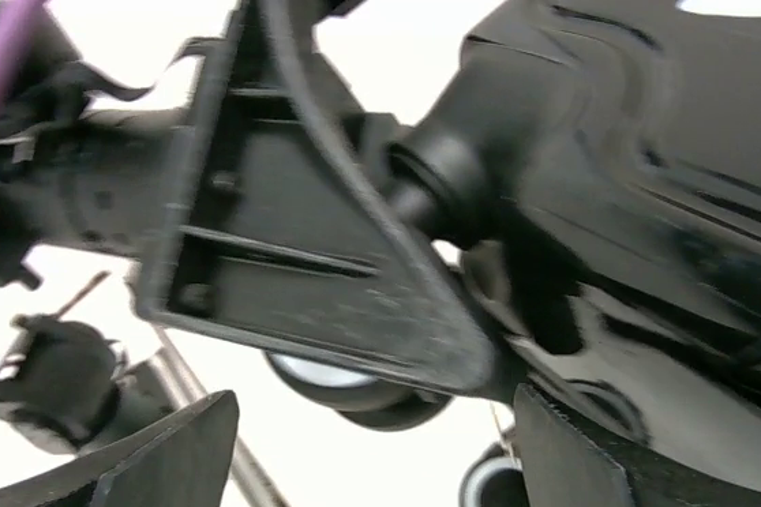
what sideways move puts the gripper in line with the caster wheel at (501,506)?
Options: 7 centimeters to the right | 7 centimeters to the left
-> 7 centimeters to the right
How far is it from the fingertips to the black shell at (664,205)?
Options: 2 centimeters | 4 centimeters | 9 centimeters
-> 9 centimeters
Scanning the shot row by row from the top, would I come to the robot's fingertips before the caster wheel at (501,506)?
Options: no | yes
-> yes
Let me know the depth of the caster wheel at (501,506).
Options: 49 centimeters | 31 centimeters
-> 31 centimeters
